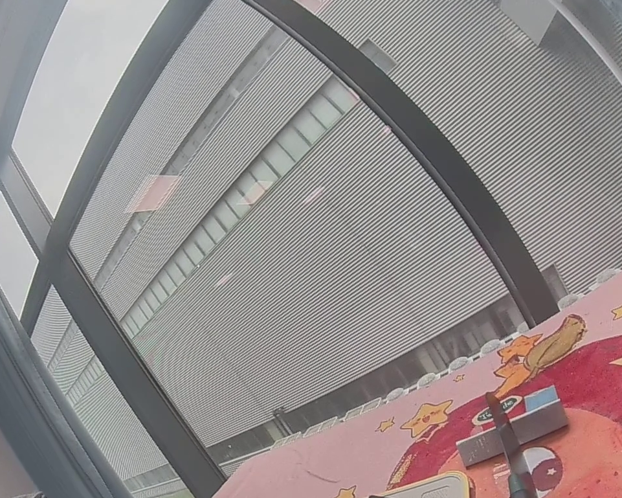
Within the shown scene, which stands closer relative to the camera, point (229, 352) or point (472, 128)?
point (472, 128)

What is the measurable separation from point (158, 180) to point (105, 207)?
0.34 metres

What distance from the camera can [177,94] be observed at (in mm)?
1090

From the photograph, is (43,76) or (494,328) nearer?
(494,328)

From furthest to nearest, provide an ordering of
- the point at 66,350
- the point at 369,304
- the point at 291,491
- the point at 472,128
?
1. the point at 66,350
2. the point at 369,304
3. the point at 472,128
4. the point at 291,491

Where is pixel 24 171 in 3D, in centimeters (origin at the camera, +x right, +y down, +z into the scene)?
(-152.1, -53.4, 146.5)

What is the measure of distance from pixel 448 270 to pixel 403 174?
0.27 m

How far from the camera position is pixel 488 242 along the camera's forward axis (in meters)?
0.75

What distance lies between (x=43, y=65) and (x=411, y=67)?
5.421ft

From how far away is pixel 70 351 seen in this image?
1500mm

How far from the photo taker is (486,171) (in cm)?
81.5

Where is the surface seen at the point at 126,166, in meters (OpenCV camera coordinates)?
(-0.690, -0.357, 1.205)

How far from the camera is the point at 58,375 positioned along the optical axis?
160.1 cm

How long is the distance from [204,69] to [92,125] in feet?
1.94

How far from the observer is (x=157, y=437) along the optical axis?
119.4cm

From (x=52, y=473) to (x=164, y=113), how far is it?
221.8 cm

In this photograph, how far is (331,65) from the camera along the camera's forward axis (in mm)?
811

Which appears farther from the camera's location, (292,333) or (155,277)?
(155,277)

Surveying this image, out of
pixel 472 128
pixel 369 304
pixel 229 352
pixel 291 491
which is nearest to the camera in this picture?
pixel 291 491

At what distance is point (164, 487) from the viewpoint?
1413 mm

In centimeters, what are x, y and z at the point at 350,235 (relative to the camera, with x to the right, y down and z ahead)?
(11.0, -3.9, 98.6)

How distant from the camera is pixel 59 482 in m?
1.37

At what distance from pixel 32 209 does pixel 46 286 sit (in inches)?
16.89
